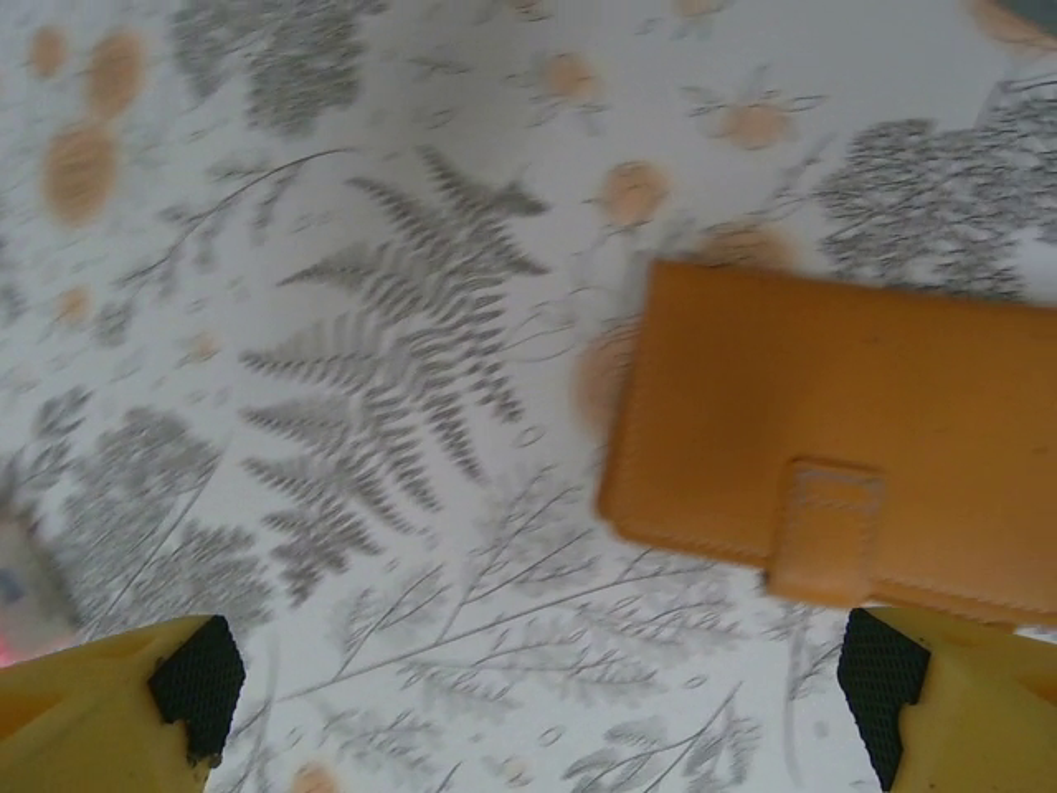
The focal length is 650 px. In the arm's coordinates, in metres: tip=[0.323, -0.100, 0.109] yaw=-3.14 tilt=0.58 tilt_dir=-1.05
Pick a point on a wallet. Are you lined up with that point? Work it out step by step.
Wallet: pixel (826, 430)
Where the gripper would land: (629, 550)
Gap right in the picture: about 0.048 m
Gap up in the picture: about 0.030 m
Picture right, in the arm's axes = (cos(yaw), sin(yaw)) = (cos(-3.14), sin(-3.14)) = (-1.000, -0.002)
Picture up, in the arm's axes = (-sin(yaw), cos(yaw)) = (0.002, -1.000)
Move = gap right * picture right + gap up * picture up = 0.048 * (-1.000, -0.002) + 0.030 * (0.002, -1.000) = (-0.048, -0.030) m
New position = tip + move = (0.323, -0.100) + (-0.048, -0.030) = (0.275, -0.130) m
Length of the move = sqrt((-0.048)^2 + (-0.030)^2) = 0.057 m
Lined up (within 0.02 m)? 0.057 >= 0.02, so no
